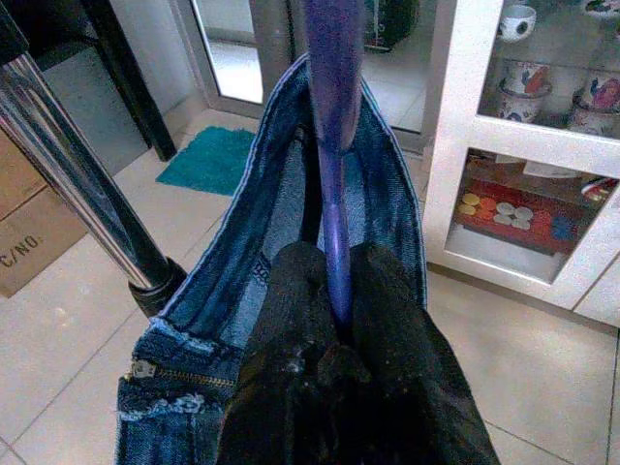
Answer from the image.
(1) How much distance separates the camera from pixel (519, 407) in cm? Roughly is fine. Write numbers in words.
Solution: Seventy-eight centimetres.
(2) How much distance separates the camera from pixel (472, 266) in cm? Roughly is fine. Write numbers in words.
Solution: Ninety centimetres.
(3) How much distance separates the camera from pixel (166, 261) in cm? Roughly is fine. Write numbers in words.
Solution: Eighteen centimetres.
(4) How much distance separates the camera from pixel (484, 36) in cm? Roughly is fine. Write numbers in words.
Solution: Fifty-six centimetres.
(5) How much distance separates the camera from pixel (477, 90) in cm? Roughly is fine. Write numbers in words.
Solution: Sixty-two centimetres.
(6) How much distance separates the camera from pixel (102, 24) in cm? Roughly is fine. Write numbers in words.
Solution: One hundred ten centimetres.
